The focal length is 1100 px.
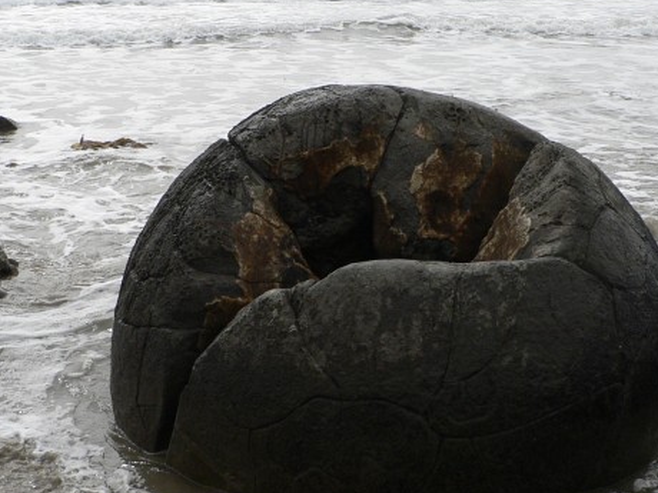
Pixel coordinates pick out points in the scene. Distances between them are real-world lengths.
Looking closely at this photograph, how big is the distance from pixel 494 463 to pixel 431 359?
0.38 m

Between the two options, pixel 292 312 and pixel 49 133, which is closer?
pixel 292 312

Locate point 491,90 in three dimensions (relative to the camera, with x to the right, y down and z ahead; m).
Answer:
(1.77, -1.70, 11.88)

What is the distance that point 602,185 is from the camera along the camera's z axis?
3710 millimetres

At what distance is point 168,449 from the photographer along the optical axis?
3.69 metres

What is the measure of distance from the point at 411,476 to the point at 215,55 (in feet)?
40.8

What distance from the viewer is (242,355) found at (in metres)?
3.33

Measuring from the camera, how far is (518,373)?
3180 millimetres

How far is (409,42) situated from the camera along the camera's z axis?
1692 cm

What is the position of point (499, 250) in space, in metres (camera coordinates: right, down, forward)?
(0.57, 0.01, 3.65)

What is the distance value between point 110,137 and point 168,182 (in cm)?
179

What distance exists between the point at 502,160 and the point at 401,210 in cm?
41

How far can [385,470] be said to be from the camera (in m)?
3.24

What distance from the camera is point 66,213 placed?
707cm

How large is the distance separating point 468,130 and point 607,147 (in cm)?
536

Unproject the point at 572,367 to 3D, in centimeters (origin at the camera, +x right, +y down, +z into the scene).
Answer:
(72, 36, 323)

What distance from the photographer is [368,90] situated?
3.90 m

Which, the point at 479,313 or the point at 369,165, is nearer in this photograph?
the point at 479,313

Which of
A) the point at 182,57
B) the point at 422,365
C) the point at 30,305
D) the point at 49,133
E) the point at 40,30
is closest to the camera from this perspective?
the point at 422,365

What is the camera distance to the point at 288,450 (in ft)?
10.8

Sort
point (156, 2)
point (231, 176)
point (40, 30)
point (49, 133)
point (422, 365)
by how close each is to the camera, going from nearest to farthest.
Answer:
point (422, 365) → point (231, 176) → point (49, 133) → point (40, 30) → point (156, 2)

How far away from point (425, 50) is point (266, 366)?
42.8ft

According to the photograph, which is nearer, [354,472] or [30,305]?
[354,472]
